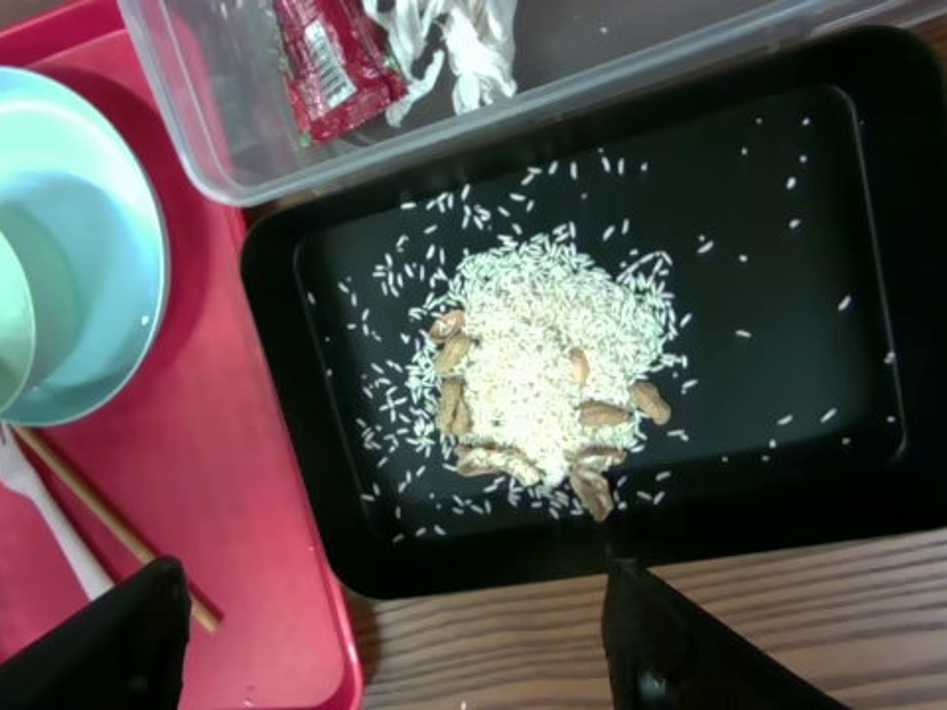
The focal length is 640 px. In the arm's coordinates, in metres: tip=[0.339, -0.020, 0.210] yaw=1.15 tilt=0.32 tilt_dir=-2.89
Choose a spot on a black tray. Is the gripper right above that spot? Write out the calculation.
Black tray: at (823, 117)
Spot straight below the gripper: (488, 349)
Error right in the image ≈ 0.131 m
Error up in the image ≈ 0.100 m
Image right, in the arm's axes = (cos(yaw), sin(yaw)) = (cos(1.15), sin(1.15)) = (0.408, 0.913)
Image up, in the arm's axes = (-sin(yaw), cos(yaw)) = (-0.913, 0.408)
Move = error right · image right + error up · image up = 0.131 · (0.408, 0.913) + 0.100 · (-0.913, 0.408) = (-0.038, 0.160) m
Target = tip + move = (0.339, -0.020) + (-0.038, 0.160) = (0.301, 0.140) m
Distance to move = √((-0.038)² + 0.160²) = 0.164 m
Lined up (within 0.02 m)? 0.164 ≥ 0.02, so no
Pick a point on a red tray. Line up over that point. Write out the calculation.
Red tray: at (178, 450)
Spot straight below the gripper: (488, 349)
Error right in the image ≈ -0.169 m
Error up in the image ≈ -0.067 m
Image right, in the arm's axes = (cos(yaw), sin(yaw)) = (cos(1.15), sin(1.15)) = (0.408, 0.913)
Image up, in the arm's axes = (-sin(yaw), cos(yaw)) = (-0.913, 0.408)
Move = error right · image right + error up · image up = -0.169 · (0.408, 0.913) + (-0.067) · (-0.913, 0.408) = (-0.008, -0.182) m
Target = tip + move = (0.339, -0.020) + (-0.008, -0.182) = (0.331, -0.202) m
Distance to move = √((-0.008)² + (-0.182)²) = 0.182 m
Lined up already (within 0.02 m)? 0.182 ≥ 0.02, so no
